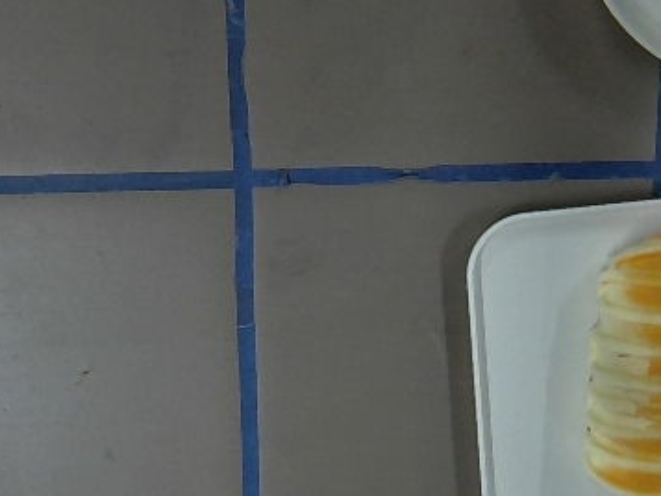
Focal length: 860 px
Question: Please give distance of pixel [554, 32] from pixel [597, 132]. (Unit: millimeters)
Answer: Straight line: 60 mm.

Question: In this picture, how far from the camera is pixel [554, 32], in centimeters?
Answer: I'd say 47.6 cm.

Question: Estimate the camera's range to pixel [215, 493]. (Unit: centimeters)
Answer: That's 50.6 cm.

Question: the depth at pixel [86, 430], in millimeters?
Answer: Around 494 mm.

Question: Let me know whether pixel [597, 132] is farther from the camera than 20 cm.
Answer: Yes.

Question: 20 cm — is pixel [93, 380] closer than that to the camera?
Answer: No.

